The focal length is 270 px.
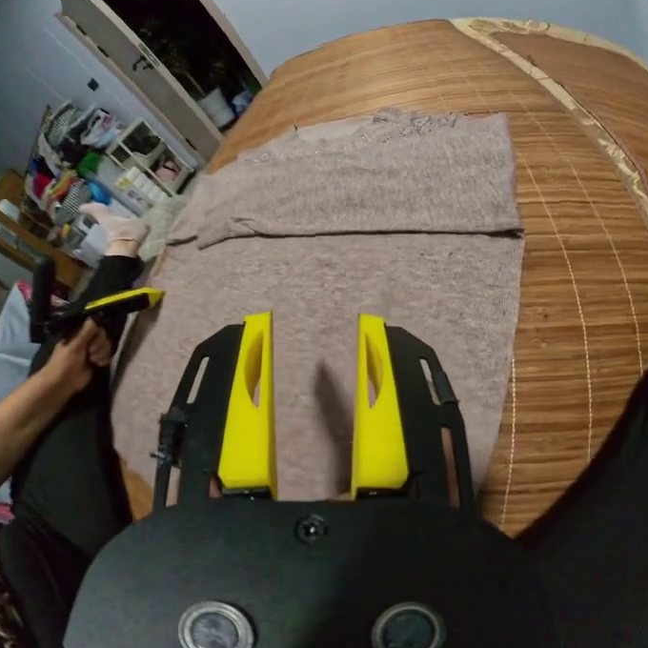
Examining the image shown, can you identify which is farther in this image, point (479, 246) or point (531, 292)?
point (479, 246)

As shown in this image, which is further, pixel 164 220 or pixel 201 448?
pixel 164 220

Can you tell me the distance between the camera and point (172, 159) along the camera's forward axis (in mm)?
1780

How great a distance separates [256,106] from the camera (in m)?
0.62

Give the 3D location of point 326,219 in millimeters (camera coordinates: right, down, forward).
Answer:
(4, -119, 291)

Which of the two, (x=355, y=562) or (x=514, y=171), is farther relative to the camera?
(x=514, y=171)

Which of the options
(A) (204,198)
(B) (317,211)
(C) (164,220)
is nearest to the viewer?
(B) (317,211)

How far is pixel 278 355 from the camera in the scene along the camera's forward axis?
245 mm

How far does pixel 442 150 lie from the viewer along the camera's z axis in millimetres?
266

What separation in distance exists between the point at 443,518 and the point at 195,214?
0.51 metres

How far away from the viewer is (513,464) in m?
0.14

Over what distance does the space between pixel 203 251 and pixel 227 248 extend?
5.4 centimetres

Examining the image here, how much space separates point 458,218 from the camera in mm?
225

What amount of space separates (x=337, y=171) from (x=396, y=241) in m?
0.15

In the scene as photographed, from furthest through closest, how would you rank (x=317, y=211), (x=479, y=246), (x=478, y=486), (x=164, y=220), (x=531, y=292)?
(x=164, y=220) > (x=317, y=211) > (x=479, y=246) > (x=531, y=292) > (x=478, y=486)

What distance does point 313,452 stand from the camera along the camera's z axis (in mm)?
195

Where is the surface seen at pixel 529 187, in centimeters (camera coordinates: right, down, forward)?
(21.5, -14.1, 20.9)

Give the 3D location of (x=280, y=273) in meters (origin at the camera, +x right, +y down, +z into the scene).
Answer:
(-0.047, -0.056, 0.286)

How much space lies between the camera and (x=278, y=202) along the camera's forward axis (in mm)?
339

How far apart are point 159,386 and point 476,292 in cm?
36.3

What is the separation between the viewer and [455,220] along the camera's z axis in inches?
8.88

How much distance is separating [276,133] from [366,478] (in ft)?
1.95
